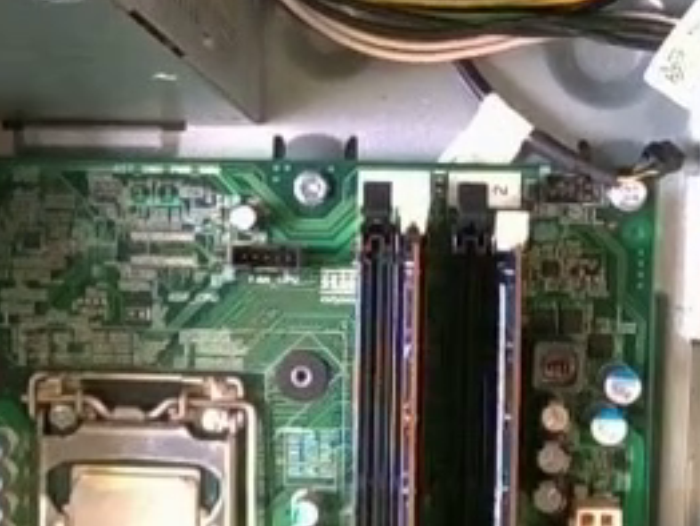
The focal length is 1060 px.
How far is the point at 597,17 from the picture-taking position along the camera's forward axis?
23.8cm

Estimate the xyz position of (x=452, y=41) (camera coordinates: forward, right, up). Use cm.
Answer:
(24.1, 2.3, 5.0)

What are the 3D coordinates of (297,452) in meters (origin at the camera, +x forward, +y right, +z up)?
(0.246, -0.012, -0.044)

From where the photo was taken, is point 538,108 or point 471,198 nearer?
point 471,198

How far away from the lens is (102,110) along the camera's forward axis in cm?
23.2

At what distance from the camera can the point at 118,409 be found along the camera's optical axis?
242mm

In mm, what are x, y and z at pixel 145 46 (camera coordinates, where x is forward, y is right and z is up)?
(149, -29, 30)

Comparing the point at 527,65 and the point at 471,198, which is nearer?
the point at 471,198

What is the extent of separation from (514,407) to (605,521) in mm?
38

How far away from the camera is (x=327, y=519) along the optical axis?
9.69 inches

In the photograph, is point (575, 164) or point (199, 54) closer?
point (199, 54)

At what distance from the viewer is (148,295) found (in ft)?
0.807

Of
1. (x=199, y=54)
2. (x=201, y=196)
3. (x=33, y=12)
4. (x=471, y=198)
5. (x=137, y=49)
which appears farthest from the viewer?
(x=201, y=196)

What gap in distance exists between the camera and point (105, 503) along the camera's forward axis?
0.242 metres

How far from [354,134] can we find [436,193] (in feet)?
0.090

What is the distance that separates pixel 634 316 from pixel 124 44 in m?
0.142

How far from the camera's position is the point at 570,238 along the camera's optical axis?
0.242m

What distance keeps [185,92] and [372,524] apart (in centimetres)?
10.6

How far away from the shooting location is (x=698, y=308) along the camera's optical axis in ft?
0.809

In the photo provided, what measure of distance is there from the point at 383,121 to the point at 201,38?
82 mm

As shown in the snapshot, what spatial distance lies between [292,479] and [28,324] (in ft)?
0.236

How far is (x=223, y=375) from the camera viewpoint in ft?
0.805

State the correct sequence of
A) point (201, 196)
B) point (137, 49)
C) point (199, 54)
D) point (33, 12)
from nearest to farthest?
point (33, 12)
point (137, 49)
point (199, 54)
point (201, 196)
